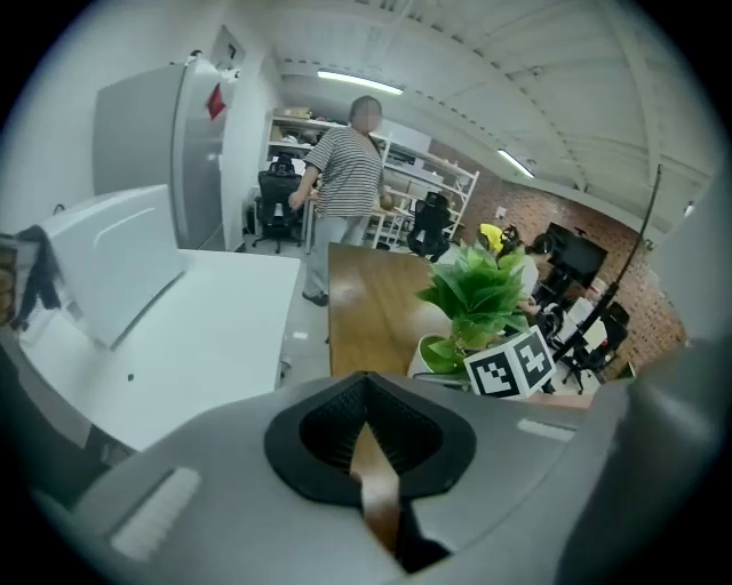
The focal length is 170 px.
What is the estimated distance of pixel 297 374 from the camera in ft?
3.226

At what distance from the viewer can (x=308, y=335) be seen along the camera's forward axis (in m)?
1.240

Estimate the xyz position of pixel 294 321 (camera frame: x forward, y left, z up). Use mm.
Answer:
(1305, 571, -252)

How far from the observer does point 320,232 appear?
3.841ft

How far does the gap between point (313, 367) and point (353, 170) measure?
1282 millimetres

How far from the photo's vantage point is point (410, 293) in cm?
68.4

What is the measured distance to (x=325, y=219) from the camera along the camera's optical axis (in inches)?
43.54

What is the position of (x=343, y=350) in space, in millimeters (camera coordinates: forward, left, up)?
(397, 54, -144)

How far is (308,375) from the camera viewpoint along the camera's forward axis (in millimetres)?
995

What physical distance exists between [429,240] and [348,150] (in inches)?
66.16

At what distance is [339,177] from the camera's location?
95.8 centimetres

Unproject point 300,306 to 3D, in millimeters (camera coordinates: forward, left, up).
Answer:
(1449, 577, -146)

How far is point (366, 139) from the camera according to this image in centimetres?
91.4

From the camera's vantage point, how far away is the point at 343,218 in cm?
112.3

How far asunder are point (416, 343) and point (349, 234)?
105.8cm
